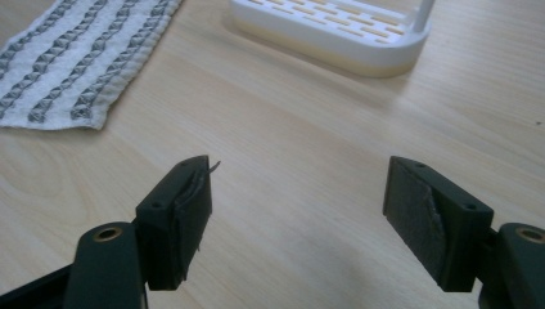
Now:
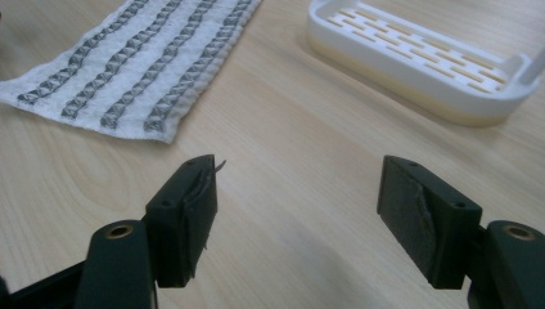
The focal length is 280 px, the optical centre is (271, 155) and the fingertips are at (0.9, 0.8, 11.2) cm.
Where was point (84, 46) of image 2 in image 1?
[8, 51]
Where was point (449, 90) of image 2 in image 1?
[359, 48]
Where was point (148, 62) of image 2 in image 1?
[76, 58]
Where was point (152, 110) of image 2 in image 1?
[77, 99]
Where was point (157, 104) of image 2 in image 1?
[82, 94]
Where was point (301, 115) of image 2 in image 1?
[227, 88]
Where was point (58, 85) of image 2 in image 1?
out of view
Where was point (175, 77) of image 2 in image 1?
[102, 69]
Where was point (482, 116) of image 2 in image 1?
[389, 66]
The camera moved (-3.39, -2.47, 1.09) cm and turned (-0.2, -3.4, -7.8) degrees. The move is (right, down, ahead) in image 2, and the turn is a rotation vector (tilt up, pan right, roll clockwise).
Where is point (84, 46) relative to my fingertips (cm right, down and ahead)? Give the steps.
Same point in image 1: (8, 51)
Lens distortion: small
Corrected for the turn = (8, 51) rotated by (0.2, 3.4, 7.8) degrees = (53, 23)
Parallax in x = 53 - 84 = -31 px
Pixels from centre = 53 - 271 = -218 px
Depth = (focal length * move right - pixels from centre * move ahead) / parallax = (280 * (-3.39) - (-218) * 1.09) / (-31) = (-949.2 - (-237.62)) / (-31) = -711.58 / (-31) = 23.0 cm
Right of the camera ~ -15.6 cm
Down from the camera ~ -9.0 cm
From the fingertips = (right, down, depth) - fingertips = (-15.6, -9.0, 23.0) - (0.9, 0.8, 11.2) = (-16.5, -9.8, 11.8) cm
Between the fingers? no
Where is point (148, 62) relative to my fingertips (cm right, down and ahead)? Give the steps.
Same point in image 1: (76, 58)
Lens distortion: small
Corrected for the turn = (76, 58) rotated by (0.2, 3.4, 7.8) degrees = (114, 37)
Parallax in x = 114 - 148 = -34 px
Pixels from centre = 114 - 271 = -157 px
Depth = (focal length * move right - pixels from centre * move ahead) / parallax = (280 * (-3.39) - (-157) * 1.09) / (-34) = (-949.2 - (-171.13)) / (-34) = -778.07 / (-34) = 22.9 cm
Right of the camera = (x - centre x) * depth / focal length = (148 - 271) * 22.9 / 280 = -10.1 cm
Down from the camera = (y - centre y) * depth / focal length = (62 - 155) * 22.9 / 280 = -7.6 cm
From the fingertips = (right, down, depth) - fingertips = (-10.1, -7.6, 22.9) - (0.9, 0.8, 11.2) = (-11.0, -8.4, 11.7) cm
Between the fingers? no
